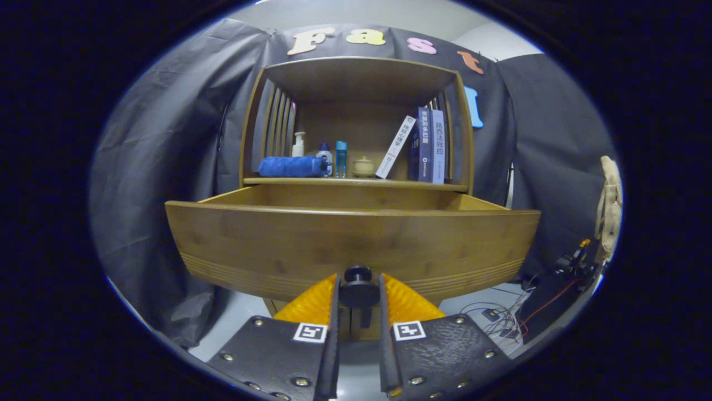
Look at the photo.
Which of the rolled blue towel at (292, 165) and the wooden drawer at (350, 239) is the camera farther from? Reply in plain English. Seen from the camera, of the rolled blue towel at (292, 165) and the wooden drawer at (350, 239) the further one is the rolled blue towel.
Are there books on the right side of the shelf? Yes, there are.
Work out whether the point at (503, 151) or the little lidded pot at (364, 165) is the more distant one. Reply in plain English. Out of the point at (503, 151) and the little lidded pot at (364, 165), the one further from the camera is the point at (503, 151).
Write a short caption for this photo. A robotic gripper reaches for the knob of an open wooden drawer beneath a small shelf.
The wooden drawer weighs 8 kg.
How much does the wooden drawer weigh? 8 kg
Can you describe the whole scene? A gripper with orange fingers is at the dark knob of a wooden drawer that has been pulled open. Above the drawer is a shelf with bottles, a blue roll, a small lidded pot and some books. Dark cloth hangs around the unit, with colourful letters along the top and cables on the floor to the right.
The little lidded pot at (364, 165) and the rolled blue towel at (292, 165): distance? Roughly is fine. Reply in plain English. From the little lidded pot at (364, 165) to the rolled blue towel at (292, 165) it is 266 millimetres.
